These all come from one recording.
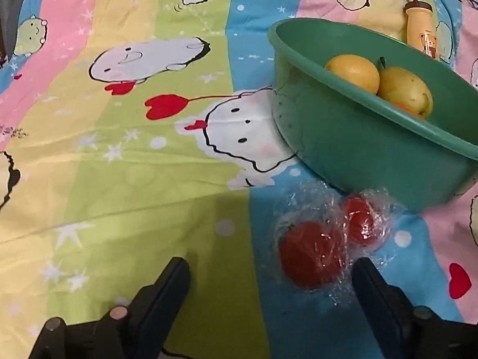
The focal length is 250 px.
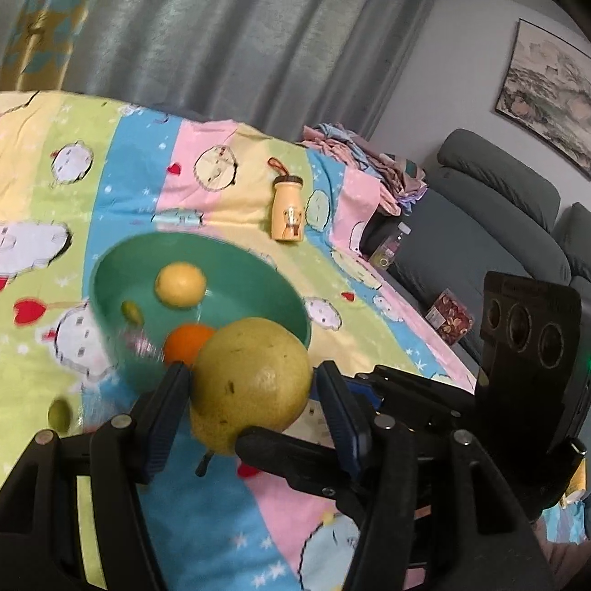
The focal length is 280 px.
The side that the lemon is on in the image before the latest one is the right.
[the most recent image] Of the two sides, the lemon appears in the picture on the left.
